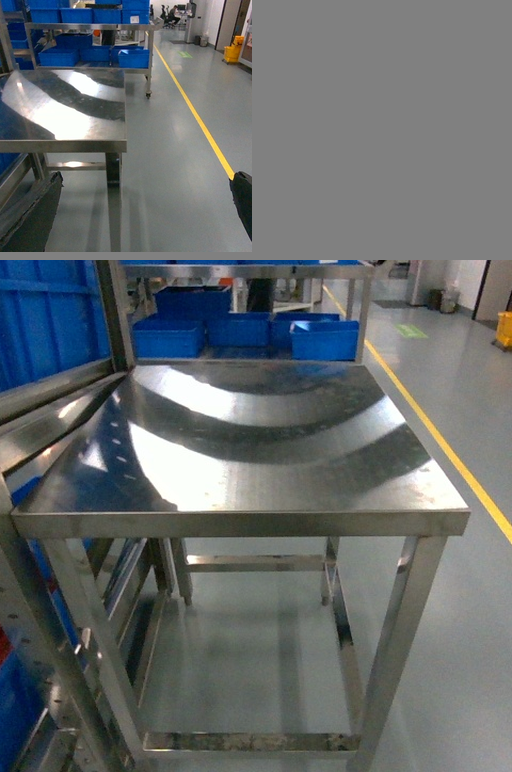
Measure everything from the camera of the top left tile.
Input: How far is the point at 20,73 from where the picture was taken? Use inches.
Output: ~38.9in.
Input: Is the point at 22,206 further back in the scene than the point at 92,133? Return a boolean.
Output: False
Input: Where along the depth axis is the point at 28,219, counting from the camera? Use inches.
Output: ~2.8in.
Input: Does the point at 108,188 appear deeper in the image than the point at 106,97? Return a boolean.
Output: False
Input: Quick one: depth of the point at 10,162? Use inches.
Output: ~48.6in.
